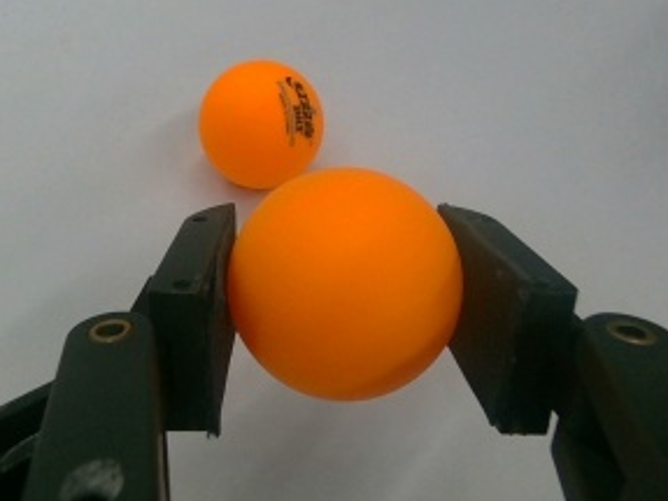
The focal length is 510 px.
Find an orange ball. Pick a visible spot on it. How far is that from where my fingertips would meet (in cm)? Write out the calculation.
Where the fingertips would meet: at (327, 273), depth ~ 11.4 cm
Orange ball: at (343, 287), depth ~ 7.9 cm
Ahead = object depth - fingertip depth = 7.9 - 11.4 = -3.5 cm
Right of the fingertips ~ 0.0 cm
Down from the fingertips ~ 0.0 cm
Distance = sqrt(ahead**2 + right**2 + down**2) = sqrt((-3.5)**2 + 0.0**2 + 0.0**2) = 3.5 cm
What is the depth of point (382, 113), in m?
0.198
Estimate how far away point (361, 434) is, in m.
0.136
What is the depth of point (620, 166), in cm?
19.4
